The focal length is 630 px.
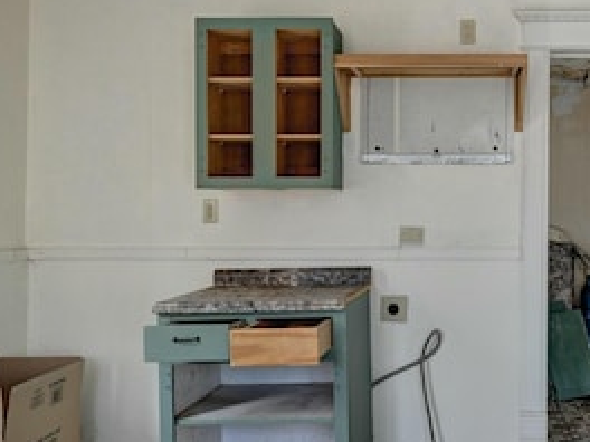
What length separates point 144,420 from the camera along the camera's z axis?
3.41m

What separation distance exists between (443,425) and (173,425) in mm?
1233

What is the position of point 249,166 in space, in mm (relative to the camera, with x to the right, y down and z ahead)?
(-188, -267, 3208)

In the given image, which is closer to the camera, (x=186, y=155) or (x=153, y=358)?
(x=153, y=358)

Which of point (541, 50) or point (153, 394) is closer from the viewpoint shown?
point (541, 50)

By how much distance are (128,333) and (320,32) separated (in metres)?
1.76

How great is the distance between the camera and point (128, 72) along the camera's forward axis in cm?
343

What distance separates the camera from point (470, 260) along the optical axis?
2.99 meters

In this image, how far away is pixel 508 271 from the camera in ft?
9.64

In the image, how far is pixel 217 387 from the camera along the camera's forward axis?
10.4 feet

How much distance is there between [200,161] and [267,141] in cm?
31

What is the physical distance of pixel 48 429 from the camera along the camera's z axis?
295 centimetres

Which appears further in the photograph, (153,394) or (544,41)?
(153,394)

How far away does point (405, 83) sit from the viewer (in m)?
3.02

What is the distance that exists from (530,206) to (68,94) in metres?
2.36

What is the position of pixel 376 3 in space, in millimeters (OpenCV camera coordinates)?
(417, -1078, 3093)

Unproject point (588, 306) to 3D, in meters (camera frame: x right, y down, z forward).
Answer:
(2.07, 0.62, 4.09)

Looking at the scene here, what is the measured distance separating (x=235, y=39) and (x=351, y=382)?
1.68m

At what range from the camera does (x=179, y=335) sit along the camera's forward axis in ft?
8.83

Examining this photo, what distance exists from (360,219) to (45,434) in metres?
1.59

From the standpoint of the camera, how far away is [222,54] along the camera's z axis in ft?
10.5
